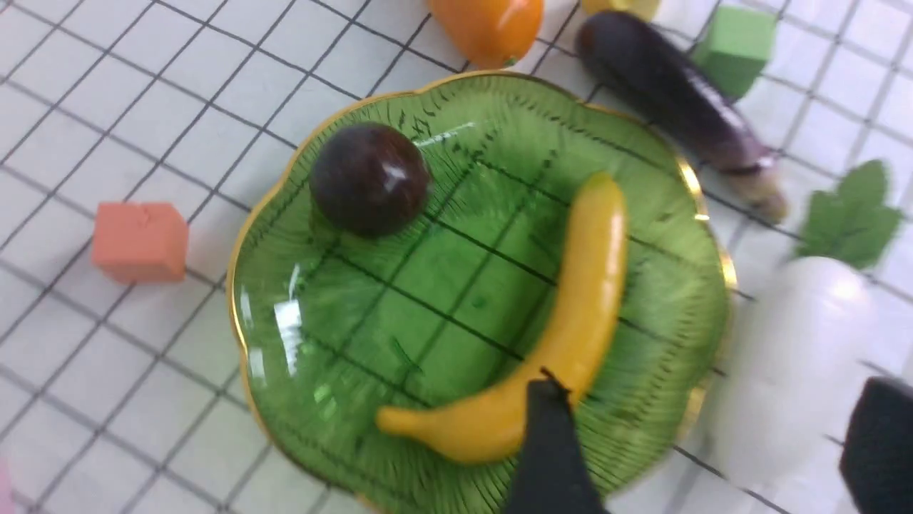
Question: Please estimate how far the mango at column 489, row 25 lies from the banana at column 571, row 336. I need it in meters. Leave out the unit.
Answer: 0.174

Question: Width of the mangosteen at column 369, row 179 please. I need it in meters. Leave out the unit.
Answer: 0.056

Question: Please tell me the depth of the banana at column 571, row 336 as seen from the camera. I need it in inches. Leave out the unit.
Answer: 11.8

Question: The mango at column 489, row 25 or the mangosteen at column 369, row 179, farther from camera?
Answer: mango

